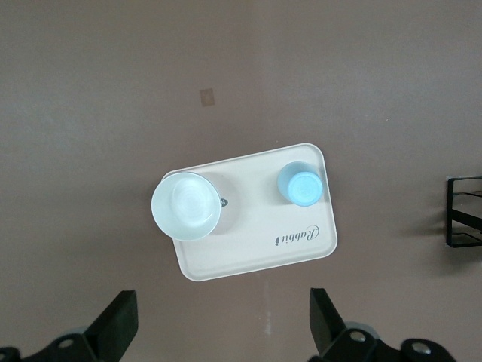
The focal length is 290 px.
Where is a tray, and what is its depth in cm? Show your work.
Position in the image: (263, 231)
Edges: (240, 157), (262, 269)
Apparent span = √((262 − 240)² + (269 − 157)²) = 114 px
Real span ≈ 21.9 cm
Distance = focal length × real span ÷ apparent span = 290 × 21.9 ÷ 114 = 55.7 cm
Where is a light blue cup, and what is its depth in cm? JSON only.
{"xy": [300, 185], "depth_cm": 45.4}
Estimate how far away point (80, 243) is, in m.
0.570
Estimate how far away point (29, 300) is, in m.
0.591
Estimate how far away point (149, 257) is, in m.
0.570
